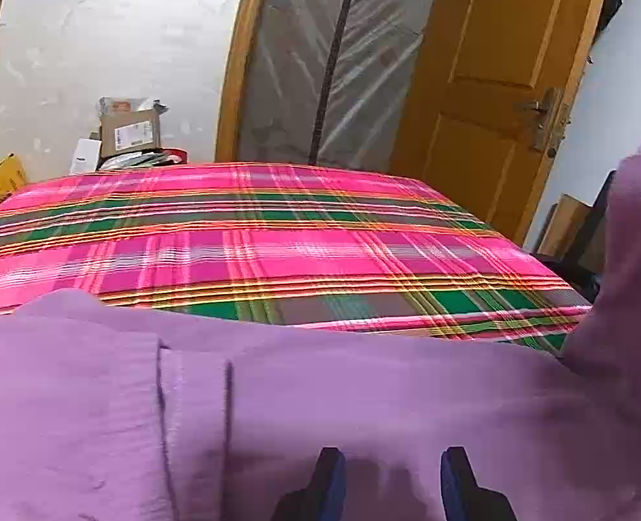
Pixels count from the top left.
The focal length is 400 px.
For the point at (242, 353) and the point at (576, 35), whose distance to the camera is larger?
The point at (576, 35)
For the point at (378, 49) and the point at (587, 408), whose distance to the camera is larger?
The point at (378, 49)
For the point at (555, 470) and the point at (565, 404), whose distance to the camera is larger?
The point at (565, 404)
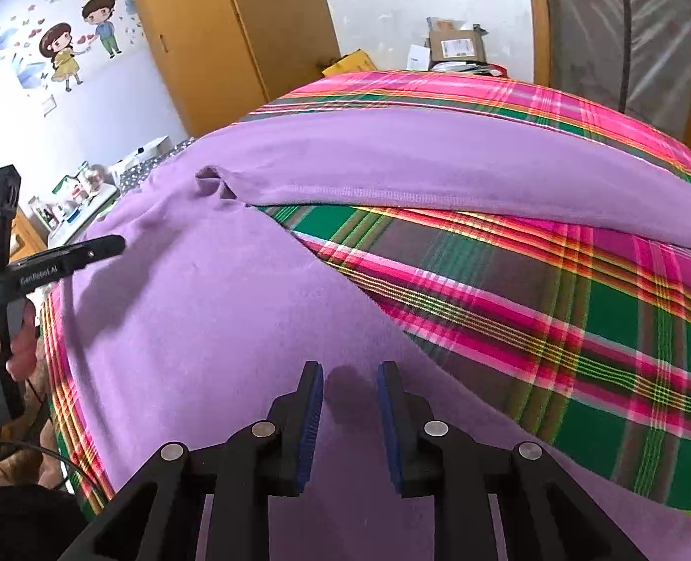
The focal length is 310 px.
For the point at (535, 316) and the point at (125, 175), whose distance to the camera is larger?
The point at (125, 175)
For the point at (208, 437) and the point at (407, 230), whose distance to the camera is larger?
The point at (407, 230)
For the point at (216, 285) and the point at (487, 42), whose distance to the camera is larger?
The point at (487, 42)
